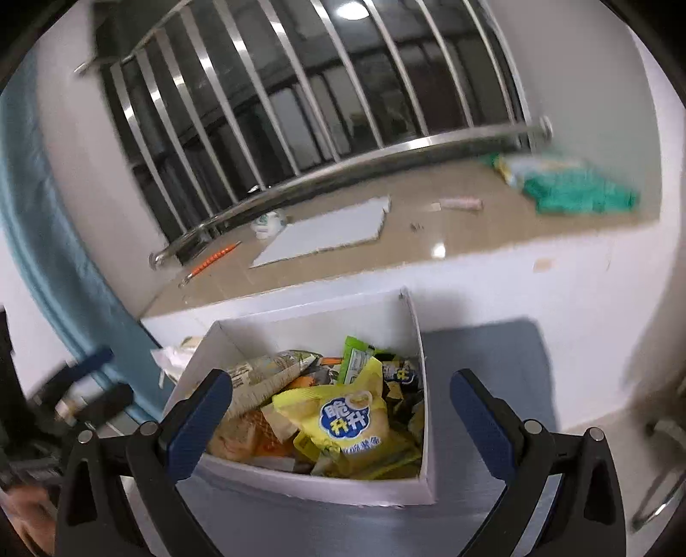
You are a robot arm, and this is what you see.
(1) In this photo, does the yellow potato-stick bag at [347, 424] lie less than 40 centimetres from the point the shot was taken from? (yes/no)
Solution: yes
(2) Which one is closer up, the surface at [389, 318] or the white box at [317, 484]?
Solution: the white box at [317, 484]
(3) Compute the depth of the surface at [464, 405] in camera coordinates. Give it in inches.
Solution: 3.6 inches
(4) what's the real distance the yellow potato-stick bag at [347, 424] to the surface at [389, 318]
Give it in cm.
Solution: 15.2 centimetres
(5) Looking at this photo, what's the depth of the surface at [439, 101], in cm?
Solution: 50.8 centimetres
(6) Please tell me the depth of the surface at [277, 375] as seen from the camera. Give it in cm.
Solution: 31.5 centimetres
